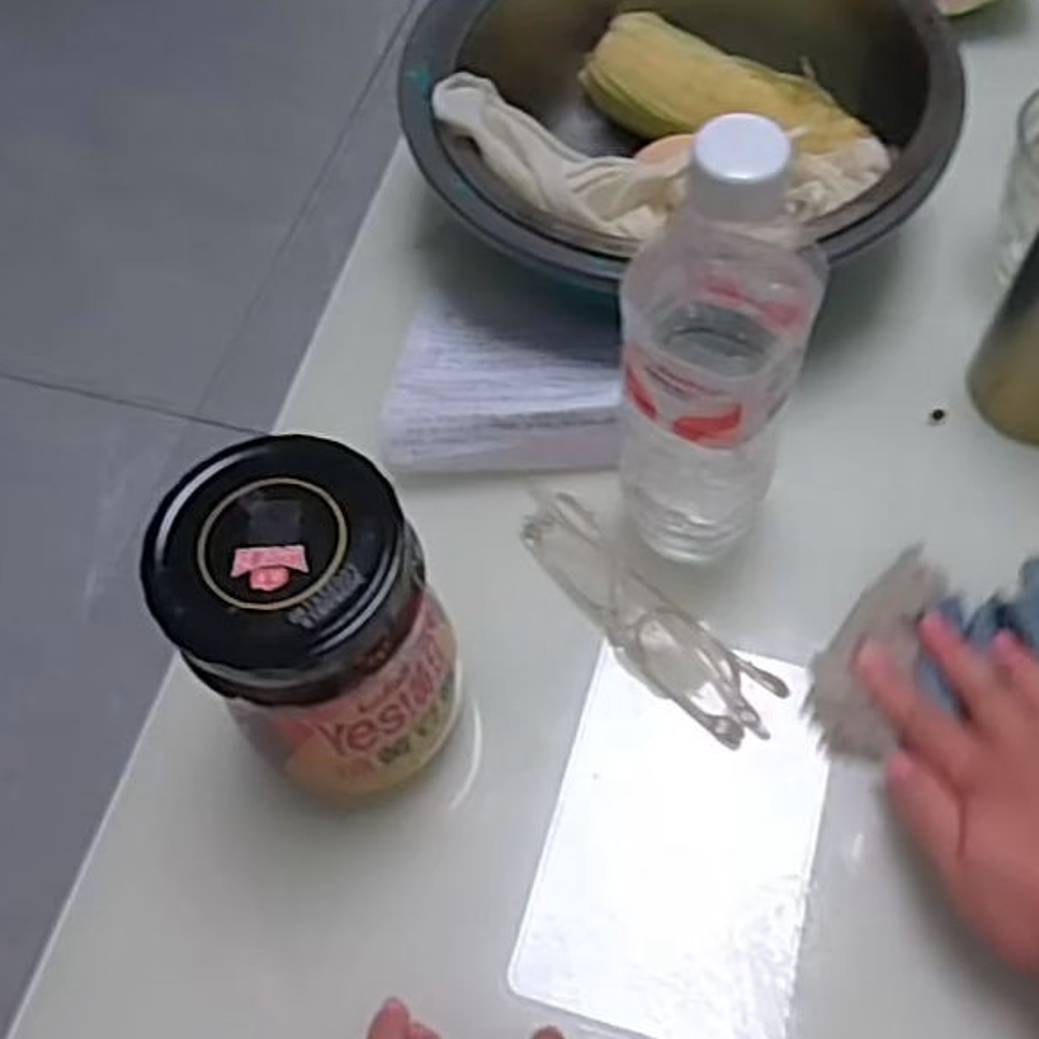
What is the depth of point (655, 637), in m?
0.47
